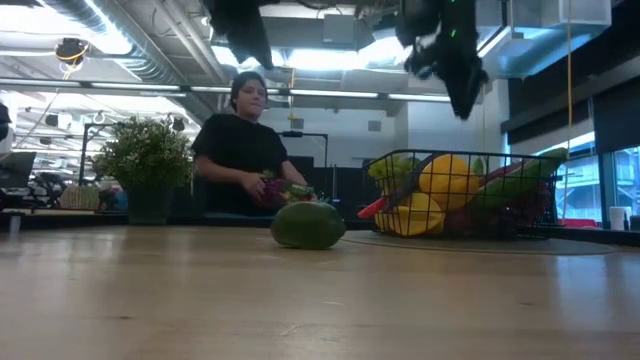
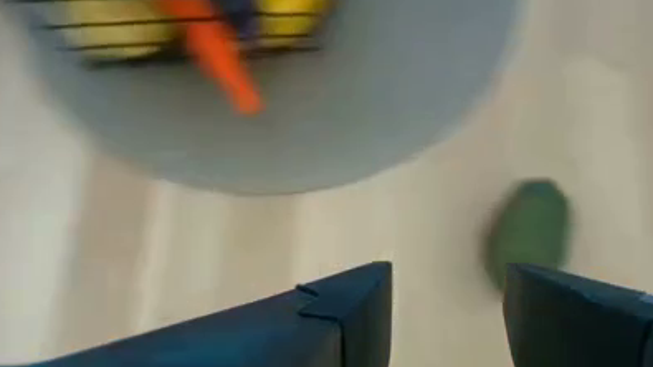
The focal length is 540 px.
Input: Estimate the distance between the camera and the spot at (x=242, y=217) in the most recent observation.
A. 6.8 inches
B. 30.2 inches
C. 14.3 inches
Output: C
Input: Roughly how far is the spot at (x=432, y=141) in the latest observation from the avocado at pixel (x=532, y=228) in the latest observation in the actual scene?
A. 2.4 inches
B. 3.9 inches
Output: B
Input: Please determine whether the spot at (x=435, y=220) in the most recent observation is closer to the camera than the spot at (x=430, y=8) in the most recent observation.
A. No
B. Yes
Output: B
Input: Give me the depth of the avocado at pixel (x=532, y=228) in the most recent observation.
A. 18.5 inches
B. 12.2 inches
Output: B
